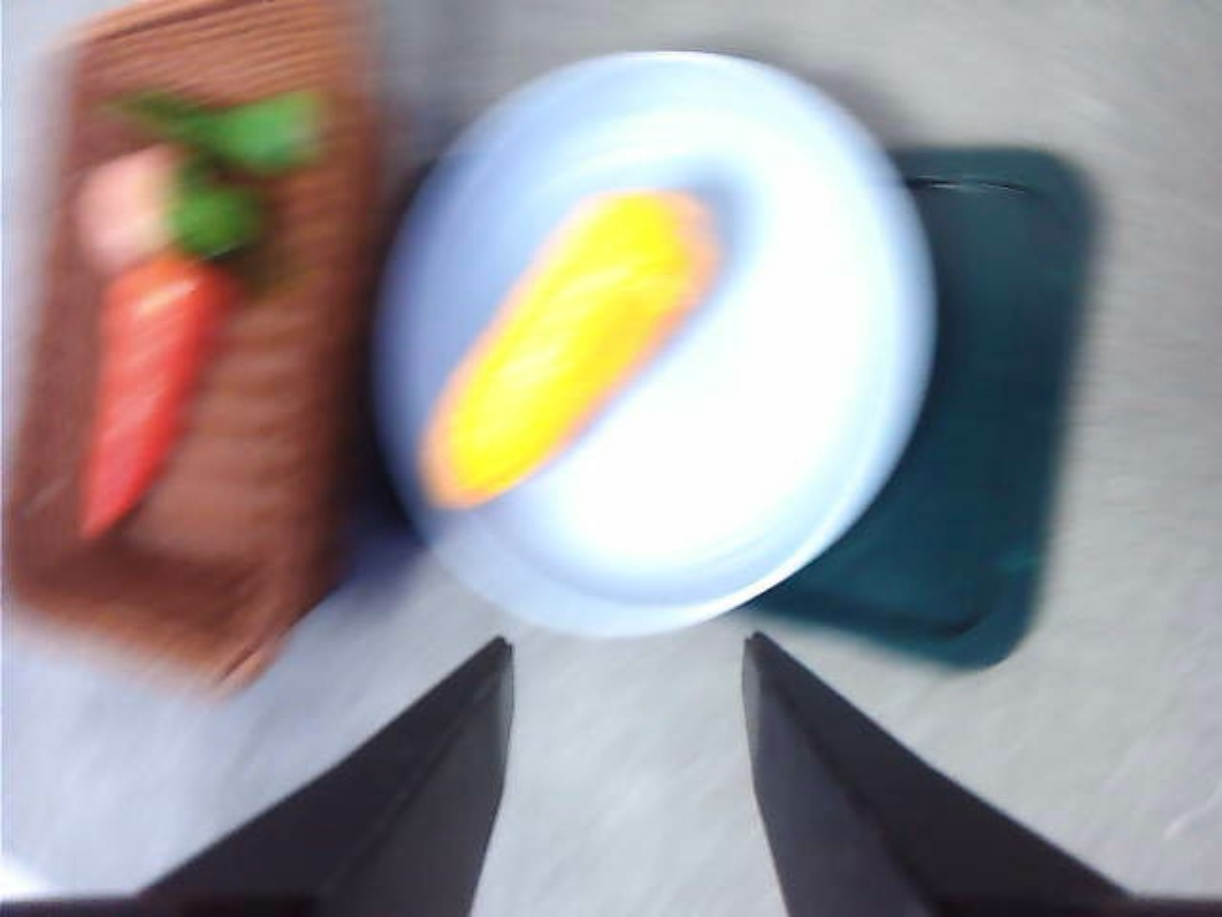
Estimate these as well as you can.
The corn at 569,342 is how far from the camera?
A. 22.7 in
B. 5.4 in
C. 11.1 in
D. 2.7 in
C.
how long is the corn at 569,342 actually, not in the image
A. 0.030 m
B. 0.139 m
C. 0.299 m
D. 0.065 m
B.
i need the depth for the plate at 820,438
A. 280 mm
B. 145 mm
A.
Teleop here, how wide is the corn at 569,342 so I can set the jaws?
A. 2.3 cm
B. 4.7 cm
B.
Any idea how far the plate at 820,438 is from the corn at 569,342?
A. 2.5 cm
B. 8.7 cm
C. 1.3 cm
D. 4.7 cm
B.
